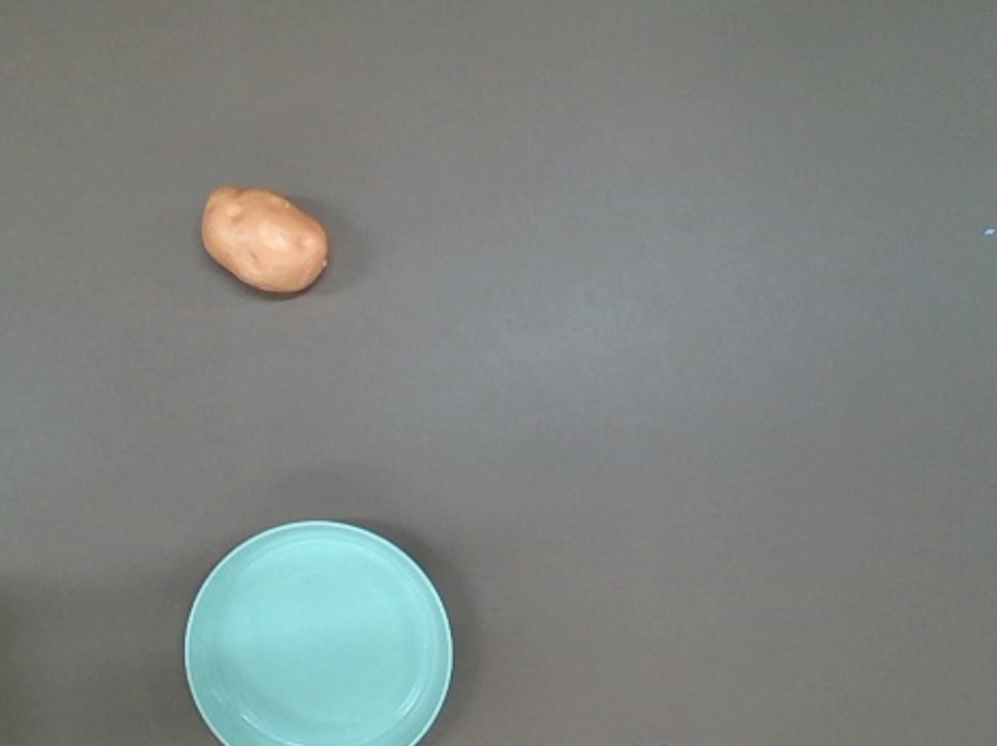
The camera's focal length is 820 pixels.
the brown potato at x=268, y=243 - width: 9 cm
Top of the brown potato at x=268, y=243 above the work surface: 5 cm
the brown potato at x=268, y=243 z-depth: 57 cm
